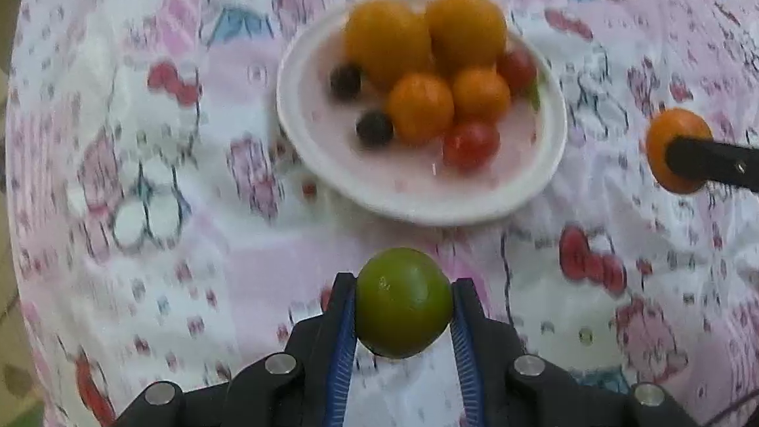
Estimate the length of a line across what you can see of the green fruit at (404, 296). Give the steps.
Real size ≈ 3.2 cm
Edges: (404, 247), (404, 358)
Apparent size = 358 - 247 = 111 px
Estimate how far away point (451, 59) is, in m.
0.270
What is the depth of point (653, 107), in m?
0.313
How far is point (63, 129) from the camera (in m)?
0.227
